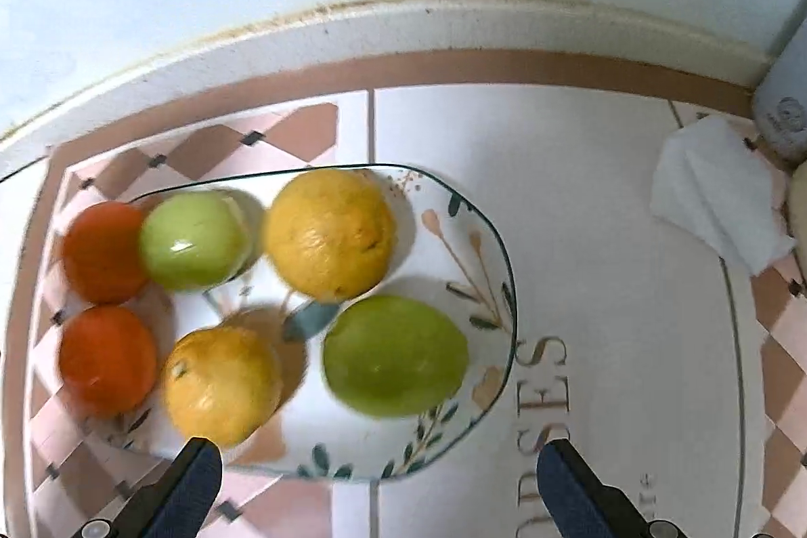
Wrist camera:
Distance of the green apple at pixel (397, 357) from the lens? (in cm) approximately 15.8cm
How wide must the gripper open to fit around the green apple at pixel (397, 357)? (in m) approximately 0.059m
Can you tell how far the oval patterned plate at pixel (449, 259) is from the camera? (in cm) approximately 20.7cm
